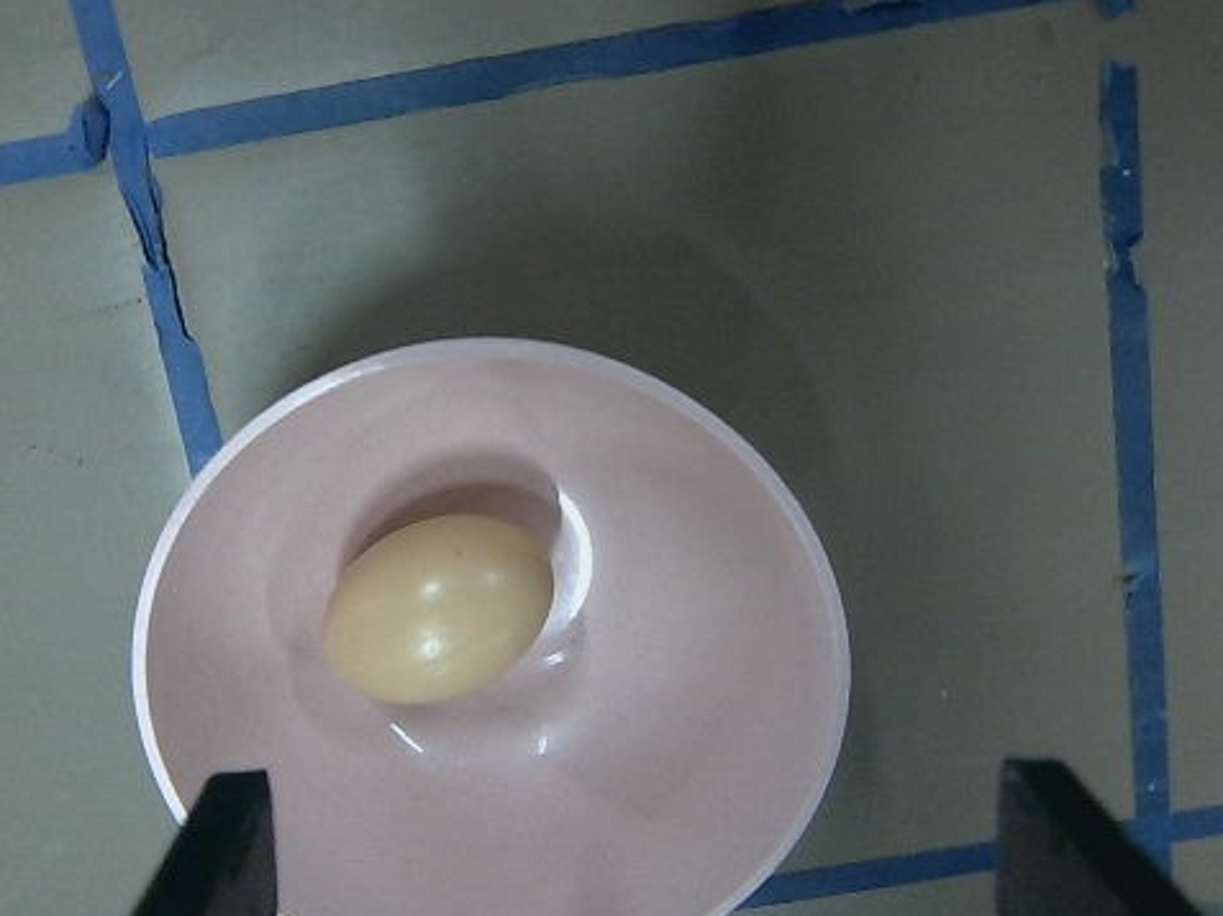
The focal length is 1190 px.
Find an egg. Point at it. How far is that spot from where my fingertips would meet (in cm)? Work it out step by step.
Where the fingertips would meet: pixel (627, 798), depth ≈ 16.0 cm
Egg: pixel (437, 611), depth ≈ 27.7 cm
Forward = object depth - fingertip depth = 27.7 - 16.0 = 11.7 cm
Right of the fingertips ≈ -3.5 cm
Down from the fingertips ≈ -0.1 cm
Total distance = √(forward² + right² + down²) = √(11.7² + (-3.5)² + (-0.1)²) = 12.2 cm
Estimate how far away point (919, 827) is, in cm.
33.9
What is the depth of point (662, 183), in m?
0.293
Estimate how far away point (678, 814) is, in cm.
28.2
